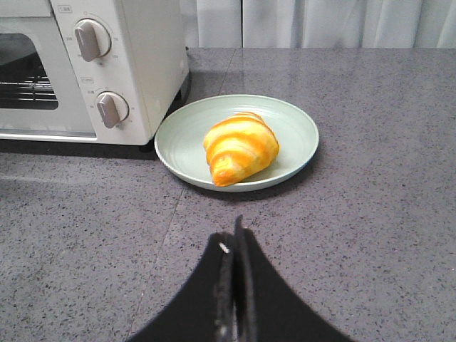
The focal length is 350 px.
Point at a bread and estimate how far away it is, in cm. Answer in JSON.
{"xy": [241, 146], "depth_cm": 35.0}
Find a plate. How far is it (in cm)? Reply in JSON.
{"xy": [179, 135], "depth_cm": 45.3}
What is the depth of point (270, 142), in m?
0.367
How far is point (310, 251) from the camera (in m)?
0.313
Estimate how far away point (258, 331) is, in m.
0.063
